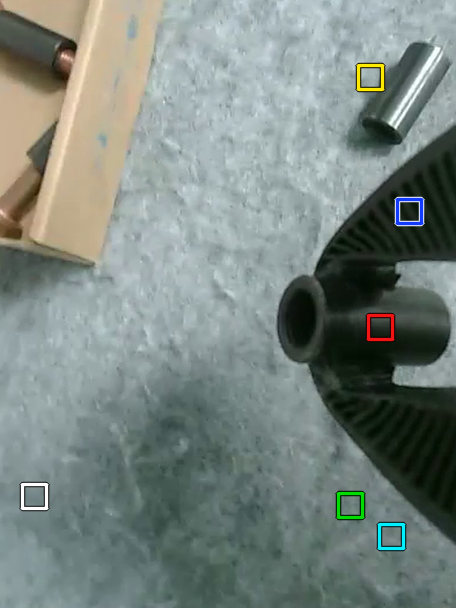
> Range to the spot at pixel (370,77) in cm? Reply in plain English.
The depth is 21.2 cm.
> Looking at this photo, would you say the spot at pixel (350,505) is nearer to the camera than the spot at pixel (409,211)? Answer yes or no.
no
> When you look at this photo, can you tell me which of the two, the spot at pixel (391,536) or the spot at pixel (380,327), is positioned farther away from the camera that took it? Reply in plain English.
The spot at pixel (391,536).
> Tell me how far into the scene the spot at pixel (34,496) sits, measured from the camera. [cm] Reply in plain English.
About 22.1 cm from the camera.
